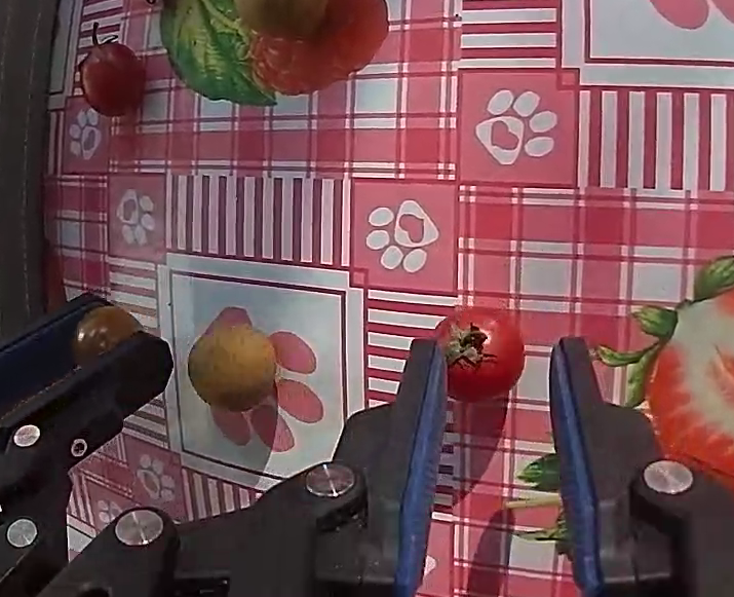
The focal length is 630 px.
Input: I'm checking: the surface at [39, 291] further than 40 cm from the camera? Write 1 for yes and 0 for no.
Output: 0
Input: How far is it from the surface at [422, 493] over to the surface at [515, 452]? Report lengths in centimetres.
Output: 8.2 cm
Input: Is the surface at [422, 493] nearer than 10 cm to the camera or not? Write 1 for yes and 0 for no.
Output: 1
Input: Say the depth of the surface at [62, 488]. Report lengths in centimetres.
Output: 12.5 cm
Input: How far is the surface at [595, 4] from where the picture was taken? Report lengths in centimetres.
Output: 13.3 cm
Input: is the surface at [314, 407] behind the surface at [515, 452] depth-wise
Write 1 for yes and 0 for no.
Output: 1
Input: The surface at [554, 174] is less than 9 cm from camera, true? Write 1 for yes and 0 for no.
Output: 0
